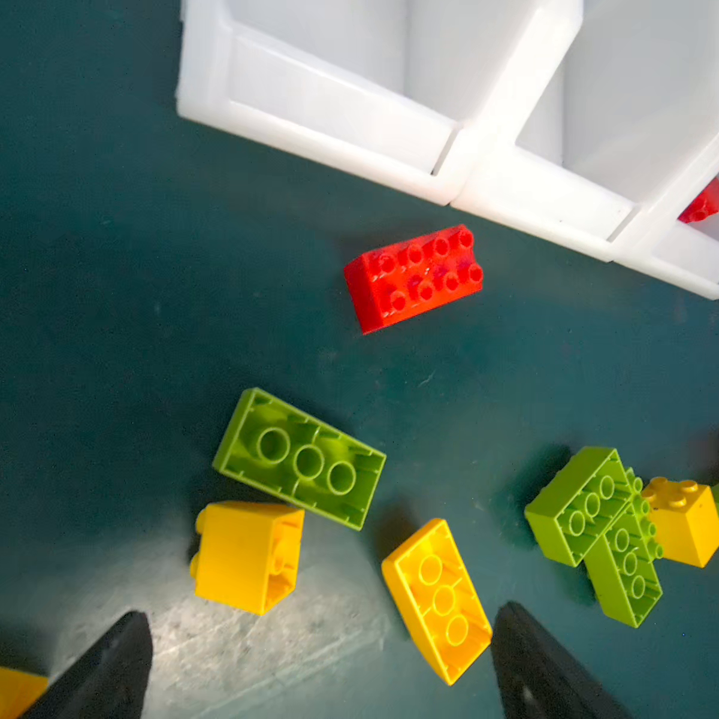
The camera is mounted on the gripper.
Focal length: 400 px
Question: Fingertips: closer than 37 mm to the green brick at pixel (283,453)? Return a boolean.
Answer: False

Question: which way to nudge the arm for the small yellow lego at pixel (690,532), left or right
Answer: That's right.

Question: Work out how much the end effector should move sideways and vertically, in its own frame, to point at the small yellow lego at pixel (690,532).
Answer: It's 238 mm right and 98 mm down.

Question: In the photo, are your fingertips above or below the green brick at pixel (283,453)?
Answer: The fingertips appear below the green brick at pixel (283,453) in the photo.

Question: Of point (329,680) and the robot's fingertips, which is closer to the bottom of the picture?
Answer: Point (329,680) is nearer the bottom of the picture than the robot's fingertips.

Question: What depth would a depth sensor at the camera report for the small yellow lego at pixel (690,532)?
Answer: The depth is 253 mm.

